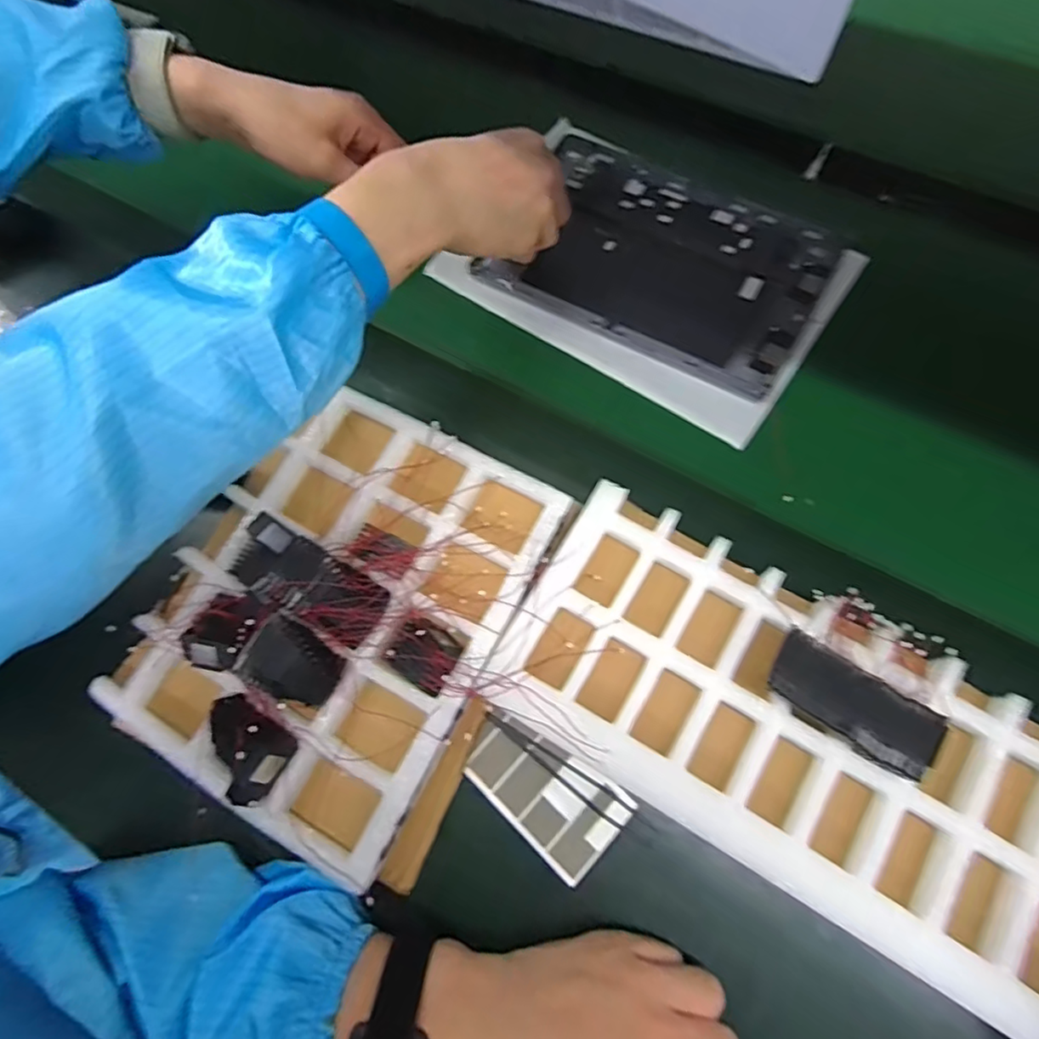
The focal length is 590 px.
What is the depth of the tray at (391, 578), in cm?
37.0
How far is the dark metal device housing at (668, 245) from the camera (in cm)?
47.7
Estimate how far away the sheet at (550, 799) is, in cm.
34.8
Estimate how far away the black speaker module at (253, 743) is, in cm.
32.7
